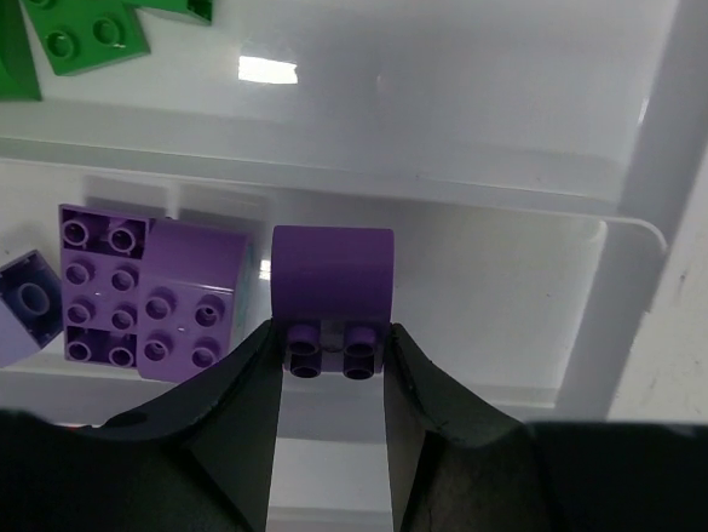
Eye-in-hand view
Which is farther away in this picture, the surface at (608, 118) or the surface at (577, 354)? the surface at (577, 354)
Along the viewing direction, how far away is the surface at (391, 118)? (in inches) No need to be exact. 7 inches
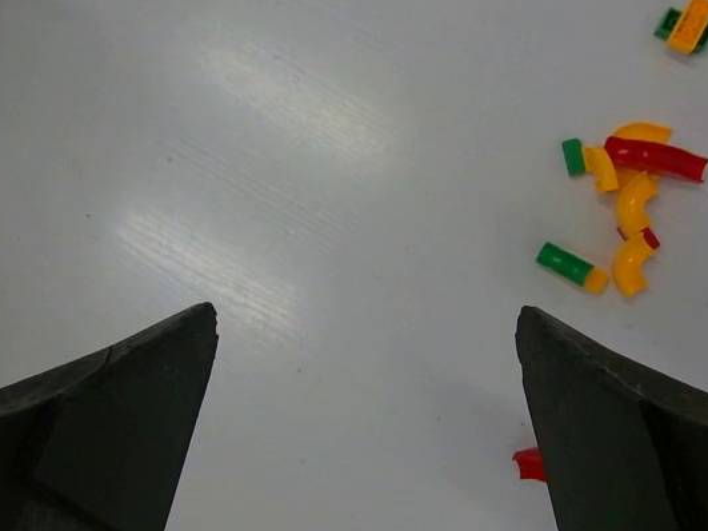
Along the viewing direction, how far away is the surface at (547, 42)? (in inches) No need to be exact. 14 inches
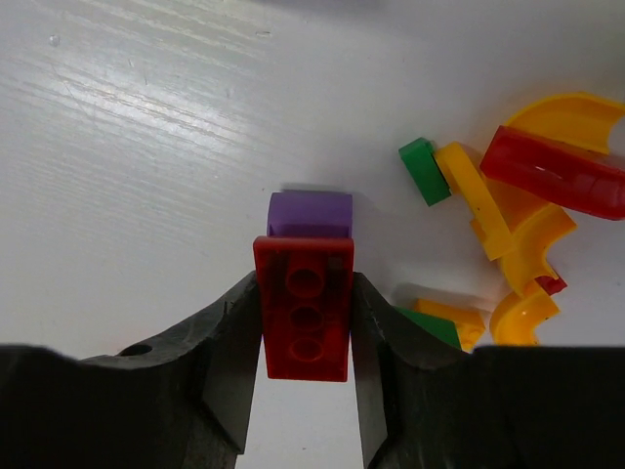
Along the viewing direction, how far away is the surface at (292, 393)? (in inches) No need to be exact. 9 inches
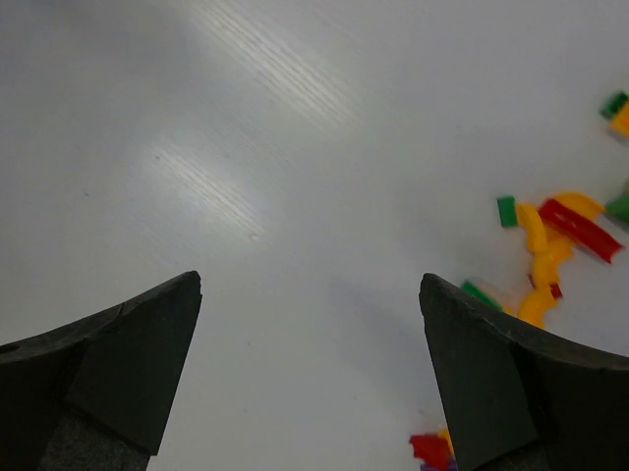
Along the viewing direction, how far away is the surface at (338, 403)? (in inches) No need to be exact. 14 inches
